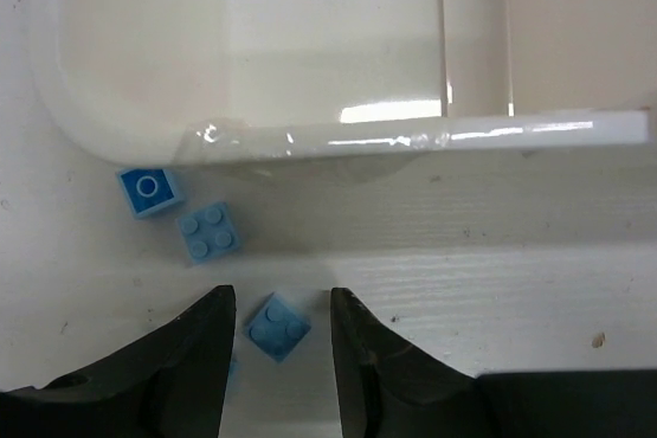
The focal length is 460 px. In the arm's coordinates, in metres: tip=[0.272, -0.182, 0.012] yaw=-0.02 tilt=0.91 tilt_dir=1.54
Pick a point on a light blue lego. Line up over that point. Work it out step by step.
Light blue lego: pixel (278, 327)
Where the gripper would land: (289, 296)
Offset right in the image ~ -0.004 m
Offset up in the image ~ -0.009 m
Image right, in the arm's axes = (cos(yaw), sin(yaw)) = (cos(-0.02), sin(-0.02)) = (1.000, -0.020)
Image up, in the arm's axes = (-sin(yaw), cos(yaw)) = (0.020, 1.000)
Move = offset right * image right + offset up * image up = -0.004 * (1.000, -0.020) + (-0.009) * (0.020, 1.000) = (-0.004, -0.009) m
Goal = tip + move = (0.272, -0.182) + (-0.004, -0.009) = (0.268, -0.191) m
Length of the move = sqrt((-0.004)**2 + (-0.009)**2) = 0.010 m
Lined up already (within 0.02 m)? 0.010 < 0.02, so yes
